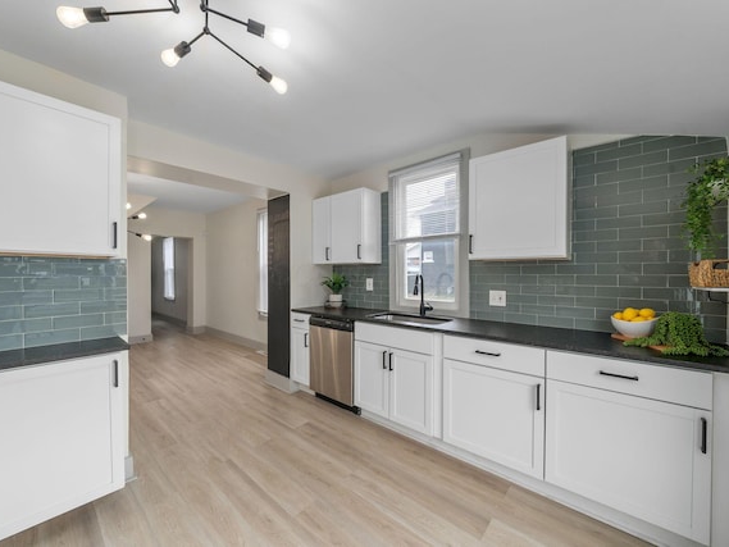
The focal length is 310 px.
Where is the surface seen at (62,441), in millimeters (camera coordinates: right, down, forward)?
(-1519, 840, 1482)

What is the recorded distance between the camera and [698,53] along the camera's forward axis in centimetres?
137

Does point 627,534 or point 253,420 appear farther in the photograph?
point 253,420

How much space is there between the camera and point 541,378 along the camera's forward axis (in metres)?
1.85

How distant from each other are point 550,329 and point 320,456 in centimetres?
190

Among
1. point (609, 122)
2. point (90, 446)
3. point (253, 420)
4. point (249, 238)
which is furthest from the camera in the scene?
point (249, 238)

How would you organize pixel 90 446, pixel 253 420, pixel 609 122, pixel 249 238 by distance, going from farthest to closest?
pixel 249 238 > pixel 253 420 > pixel 609 122 > pixel 90 446

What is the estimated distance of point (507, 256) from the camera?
90.9 inches

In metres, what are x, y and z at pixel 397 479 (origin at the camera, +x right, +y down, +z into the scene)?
(0.21, 1.35, 2.03)

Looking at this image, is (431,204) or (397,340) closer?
(397,340)

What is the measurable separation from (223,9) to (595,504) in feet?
10.2

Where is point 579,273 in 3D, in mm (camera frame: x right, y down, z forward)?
(1512, -1, 2249)

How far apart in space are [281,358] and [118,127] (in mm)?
2660

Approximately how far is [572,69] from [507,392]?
6.01 feet

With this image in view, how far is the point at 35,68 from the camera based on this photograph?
1.69 m

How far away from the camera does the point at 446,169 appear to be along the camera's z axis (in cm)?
289

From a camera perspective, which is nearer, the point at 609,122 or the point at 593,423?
the point at 593,423

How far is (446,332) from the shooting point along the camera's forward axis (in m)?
2.23

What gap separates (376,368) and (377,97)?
2089 mm

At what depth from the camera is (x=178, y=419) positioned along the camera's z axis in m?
2.76

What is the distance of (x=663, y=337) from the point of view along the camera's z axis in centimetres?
171

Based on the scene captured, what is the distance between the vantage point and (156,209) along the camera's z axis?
5963 millimetres

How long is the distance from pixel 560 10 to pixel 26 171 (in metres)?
2.55
